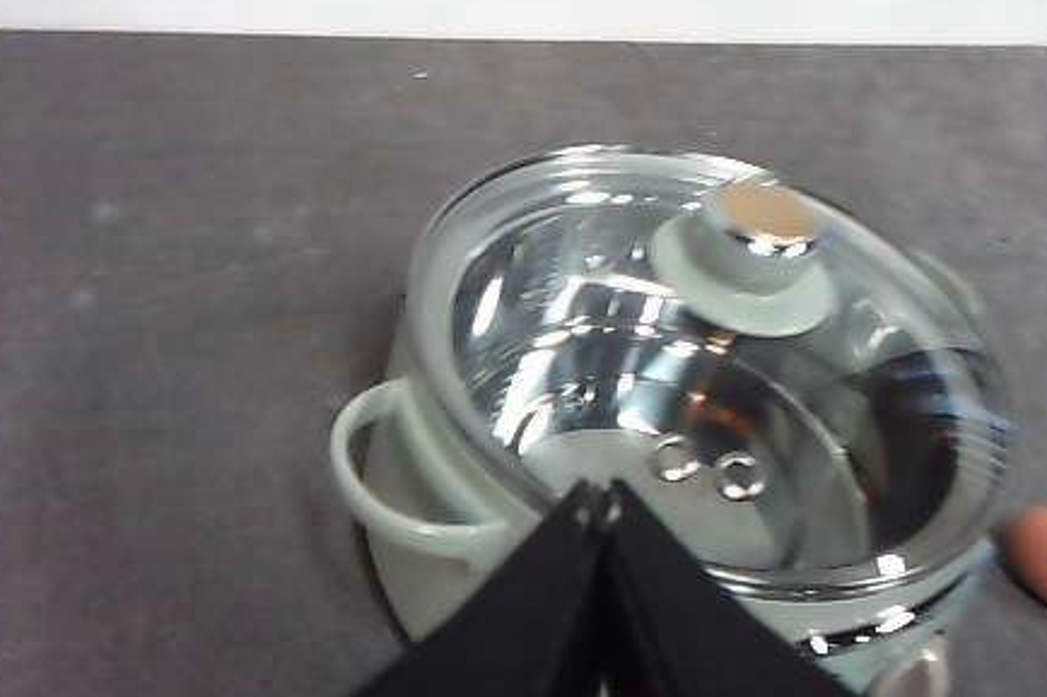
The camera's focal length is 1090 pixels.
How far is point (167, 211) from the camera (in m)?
0.61
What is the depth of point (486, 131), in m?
0.75
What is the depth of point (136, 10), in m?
0.74
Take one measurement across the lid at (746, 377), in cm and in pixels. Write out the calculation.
Physical size ~ 23.6 cm
Edges: (420, 242), (997, 482)
Size in the image = sqrt((997 - 420)**2 + (482 - 242)**2) = 625 px
